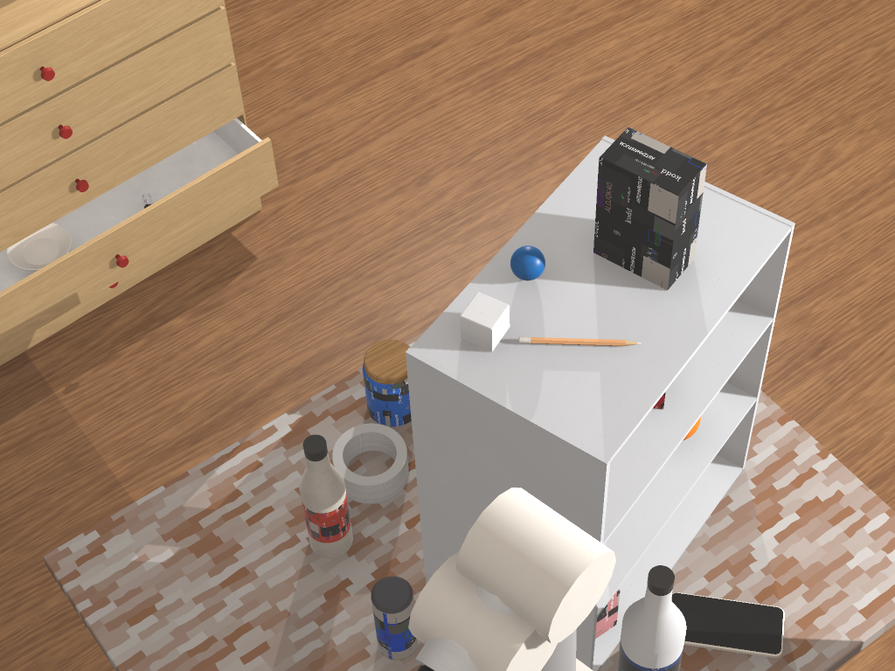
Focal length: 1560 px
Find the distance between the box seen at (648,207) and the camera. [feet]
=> The depth is 5.5 feet.
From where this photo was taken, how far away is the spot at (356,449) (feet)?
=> I'd say 7.3 feet.
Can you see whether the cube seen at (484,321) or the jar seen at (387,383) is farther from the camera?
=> My answer is the jar.
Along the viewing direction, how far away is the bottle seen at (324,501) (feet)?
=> About 6.7 feet.
